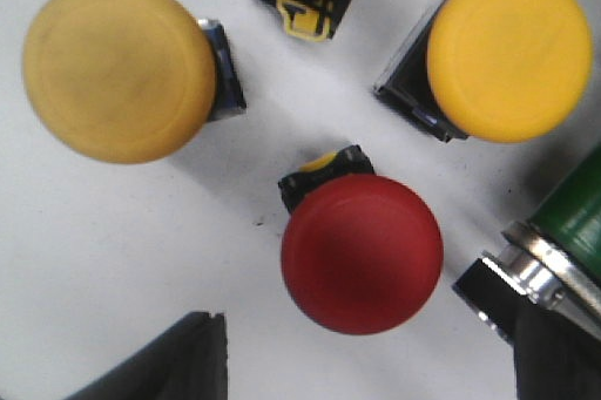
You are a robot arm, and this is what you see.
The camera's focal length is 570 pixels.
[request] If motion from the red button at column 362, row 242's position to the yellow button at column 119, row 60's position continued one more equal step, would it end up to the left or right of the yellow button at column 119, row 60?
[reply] left
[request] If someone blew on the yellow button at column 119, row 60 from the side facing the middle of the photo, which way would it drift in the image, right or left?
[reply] left
